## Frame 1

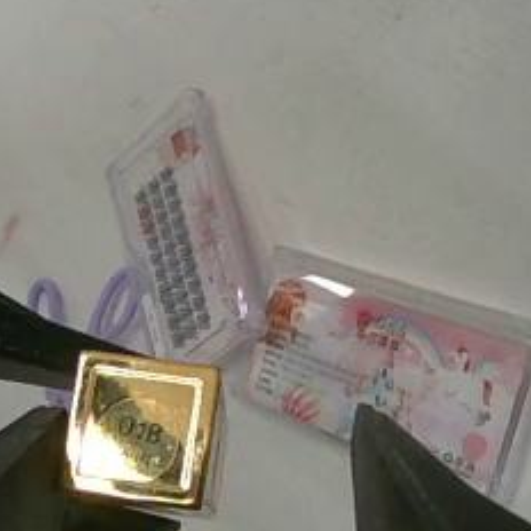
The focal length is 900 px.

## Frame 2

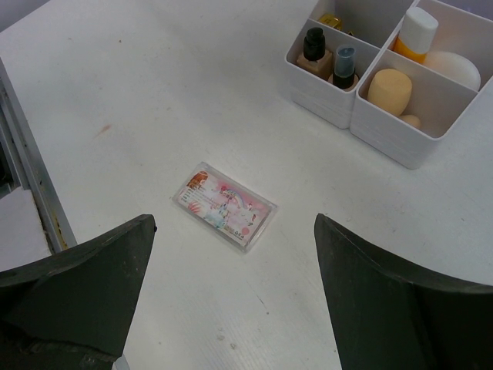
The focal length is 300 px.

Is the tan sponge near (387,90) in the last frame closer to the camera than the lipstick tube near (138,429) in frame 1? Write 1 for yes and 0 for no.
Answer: 0
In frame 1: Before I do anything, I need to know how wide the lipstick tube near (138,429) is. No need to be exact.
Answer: 23 millimeters
